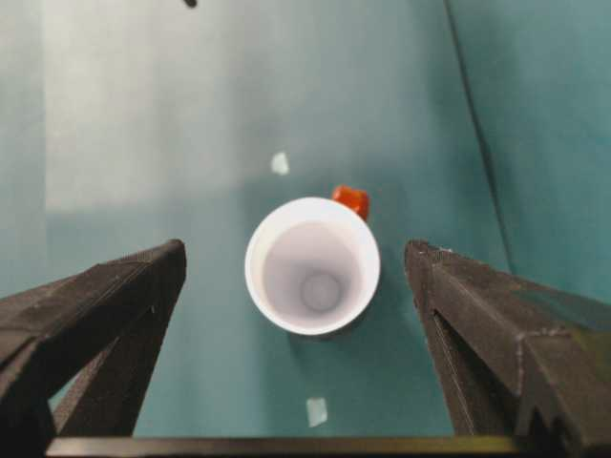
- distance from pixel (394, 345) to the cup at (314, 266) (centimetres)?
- My estimate is 7.9 cm.
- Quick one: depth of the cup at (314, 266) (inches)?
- 16.3 in.
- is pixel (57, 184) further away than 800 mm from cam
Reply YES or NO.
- NO
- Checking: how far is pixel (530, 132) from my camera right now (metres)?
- 0.455 m from the camera.
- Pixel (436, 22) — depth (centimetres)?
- Roughly 48.1 cm from the viewpoint.
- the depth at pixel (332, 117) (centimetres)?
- About 46.6 cm.
